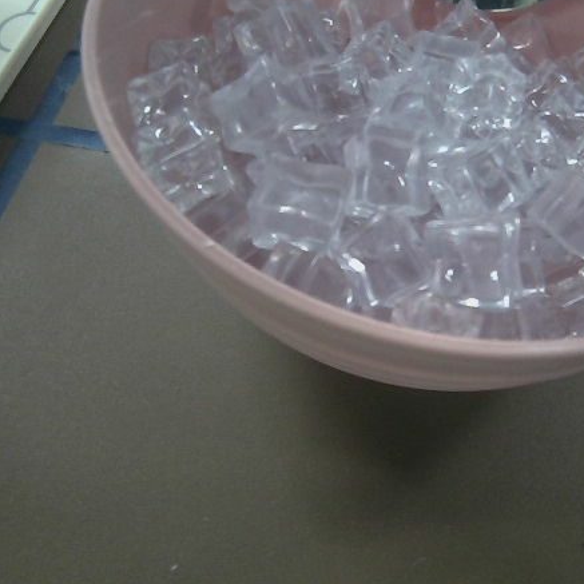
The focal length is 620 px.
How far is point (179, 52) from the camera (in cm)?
19.0
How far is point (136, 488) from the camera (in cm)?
18.9
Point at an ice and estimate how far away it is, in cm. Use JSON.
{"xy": [296, 206], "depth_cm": 17.5}
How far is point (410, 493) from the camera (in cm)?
19.9
